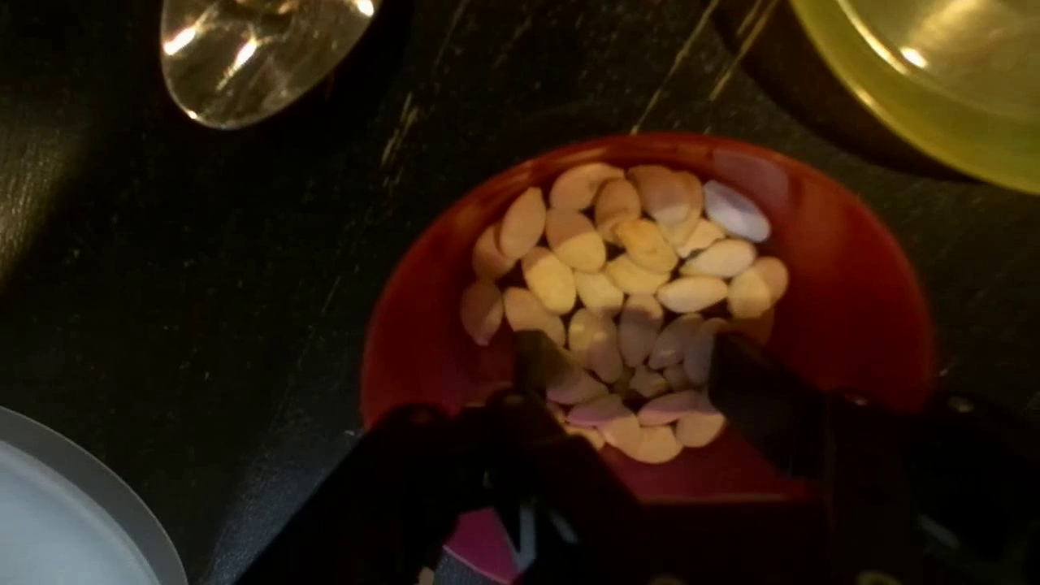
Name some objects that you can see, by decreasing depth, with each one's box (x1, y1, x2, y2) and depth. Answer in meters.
- pale seed: [637, 390, 703, 427]; 0.169 m
- pale seed: [648, 313, 704, 370]; 0.162 m
- pale seed: [618, 295, 664, 366]; 0.161 m
- pale seed: [460, 280, 504, 346]; 0.161 m
- pale seed: [503, 287, 566, 347]; 0.159 m
- pale seed: [574, 271, 624, 318]; 0.158 m
- pale seed: [472, 223, 516, 281]; 0.158 m
- pale seed: [656, 276, 728, 313]; 0.156 m
- pale seed: [521, 246, 576, 314]; 0.156 m
- pale seed: [604, 254, 670, 295]; 0.155 m
- pale seed: [679, 239, 757, 279]; 0.153 m
- pale seed: [498, 187, 546, 259]; 0.153 m
- pale seed: [545, 208, 606, 272]; 0.152 m
- red bowl: [362, 133, 934, 582]; 0.151 m
- pale seed: [549, 162, 624, 210]; 0.150 m
- pale seed: [614, 219, 678, 273]; 0.149 m
- pale seed: [704, 180, 771, 243]; 0.148 m
- pale seed: [594, 179, 642, 244]; 0.148 m
- pale seed: [628, 165, 691, 224]; 0.146 m
- yellow translucent bowl: [792, 0, 1040, 194]; 0.139 m

